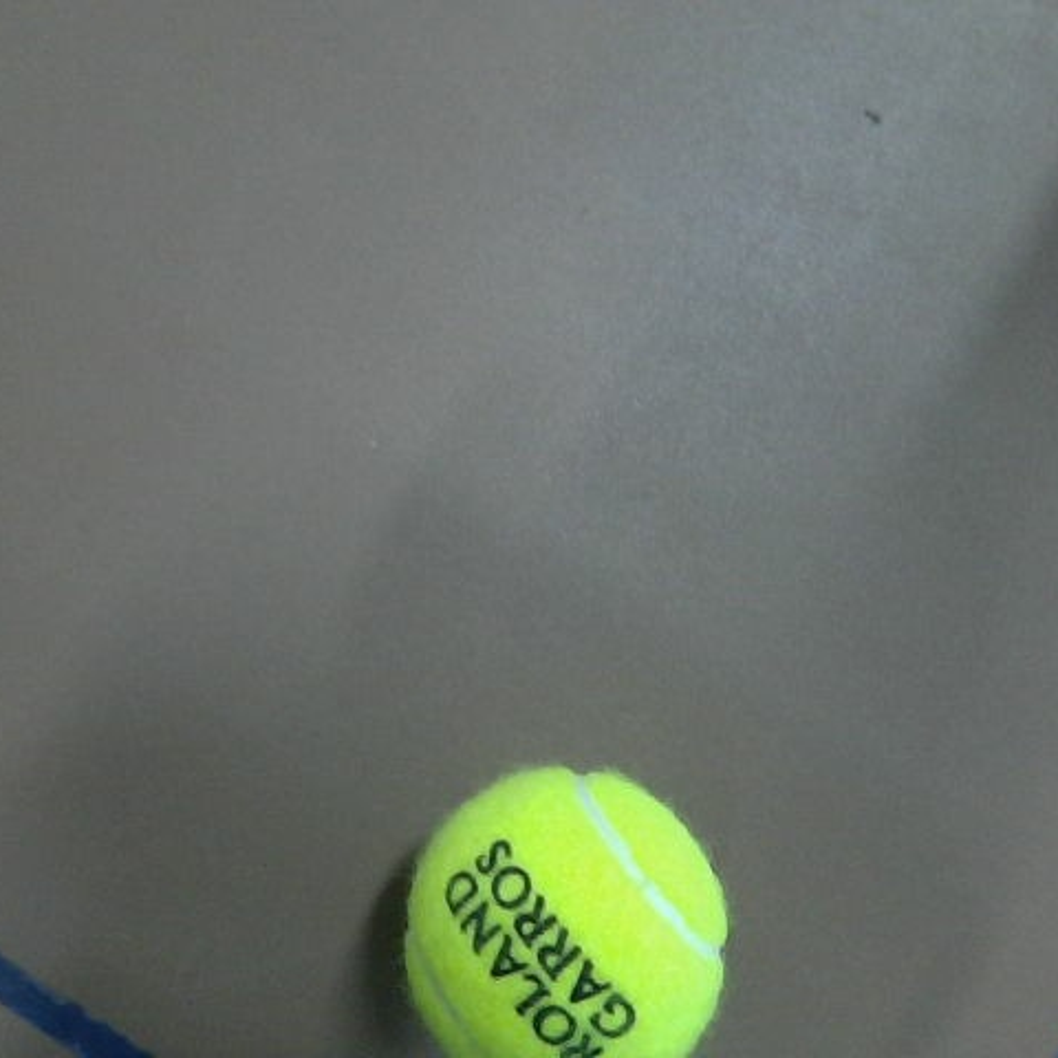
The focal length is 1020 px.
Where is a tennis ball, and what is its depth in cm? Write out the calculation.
Position in the image: (569, 924)
Opposite edges: (408, 912), (726, 912)
Size in pixels = 726 − 408 = 318 px
True size ≈ 6.6 cm
Depth = focal length × true size / size in pixels = 1020 × 6.6 / 318 = 21.2 cm
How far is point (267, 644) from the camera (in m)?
0.260
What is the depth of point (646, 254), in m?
0.278
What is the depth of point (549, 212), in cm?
27.8
